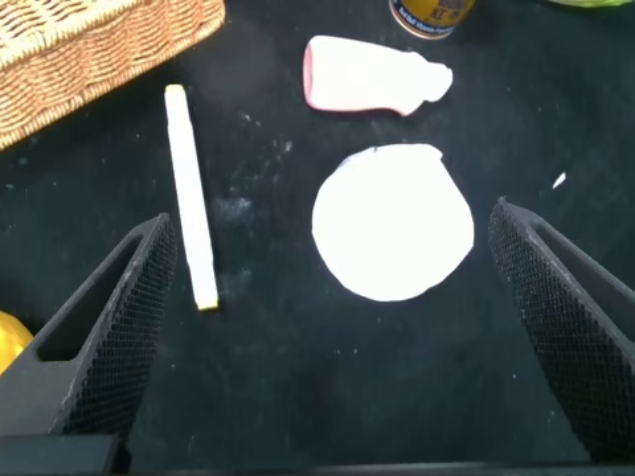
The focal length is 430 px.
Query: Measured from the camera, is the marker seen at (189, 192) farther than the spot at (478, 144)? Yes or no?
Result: No.
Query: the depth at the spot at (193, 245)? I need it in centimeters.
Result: It's 26 centimeters away.
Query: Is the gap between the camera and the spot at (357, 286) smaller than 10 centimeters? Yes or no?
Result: No.
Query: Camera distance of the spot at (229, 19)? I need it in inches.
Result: 13 inches or so.
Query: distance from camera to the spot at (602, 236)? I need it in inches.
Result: I'd say 14 inches.
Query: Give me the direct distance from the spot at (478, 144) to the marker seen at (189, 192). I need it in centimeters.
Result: Roughly 24 centimeters.
